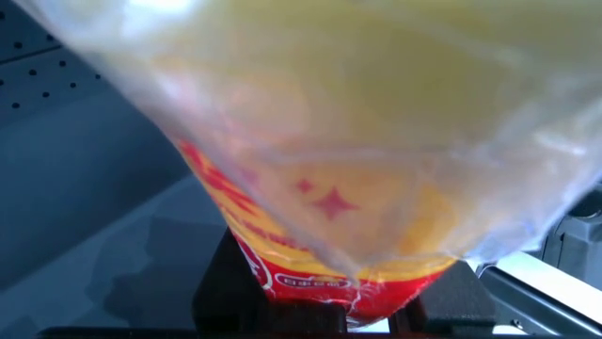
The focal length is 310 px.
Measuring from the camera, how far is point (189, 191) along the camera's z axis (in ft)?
0.664

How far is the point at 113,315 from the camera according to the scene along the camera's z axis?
0.593 ft

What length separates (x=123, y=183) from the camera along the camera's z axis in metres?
0.159

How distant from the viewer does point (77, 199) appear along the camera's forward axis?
5.54 inches

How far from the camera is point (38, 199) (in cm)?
12.6
